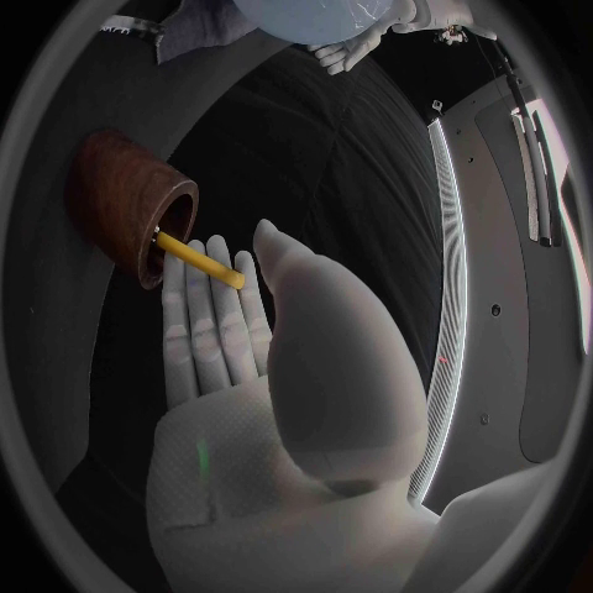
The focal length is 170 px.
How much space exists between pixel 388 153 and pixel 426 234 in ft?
1.971

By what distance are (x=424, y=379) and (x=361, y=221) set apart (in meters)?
1.040

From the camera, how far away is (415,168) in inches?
43.00

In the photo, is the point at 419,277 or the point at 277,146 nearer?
the point at 277,146

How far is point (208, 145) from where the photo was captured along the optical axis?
496 mm

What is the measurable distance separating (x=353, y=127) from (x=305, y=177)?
56.2 centimetres

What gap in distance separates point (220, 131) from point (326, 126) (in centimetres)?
54.7

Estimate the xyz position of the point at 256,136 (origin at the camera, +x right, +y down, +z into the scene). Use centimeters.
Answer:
(-14.7, -53.3, 56.4)

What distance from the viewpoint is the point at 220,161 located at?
51.3 centimetres

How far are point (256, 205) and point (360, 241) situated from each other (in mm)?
495

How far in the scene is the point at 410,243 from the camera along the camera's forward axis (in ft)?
3.089

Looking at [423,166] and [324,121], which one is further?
[423,166]

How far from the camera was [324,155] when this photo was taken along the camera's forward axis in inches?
26.90

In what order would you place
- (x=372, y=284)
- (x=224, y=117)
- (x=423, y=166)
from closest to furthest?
(x=224, y=117), (x=372, y=284), (x=423, y=166)

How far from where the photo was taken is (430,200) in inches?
45.44

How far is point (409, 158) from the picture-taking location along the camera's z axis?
1.060 metres

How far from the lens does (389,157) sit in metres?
0.921

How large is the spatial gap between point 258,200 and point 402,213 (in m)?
0.953

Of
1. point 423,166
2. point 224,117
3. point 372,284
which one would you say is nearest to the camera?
point 224,117

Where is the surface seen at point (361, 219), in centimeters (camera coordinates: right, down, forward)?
(34.9, -30.6, 75.4)

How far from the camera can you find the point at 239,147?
21.19 inches

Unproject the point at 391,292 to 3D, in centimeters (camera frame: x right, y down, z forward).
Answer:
(55.2, -1.6, 82.5)

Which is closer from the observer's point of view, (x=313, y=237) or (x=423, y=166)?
(x=313, y=237)
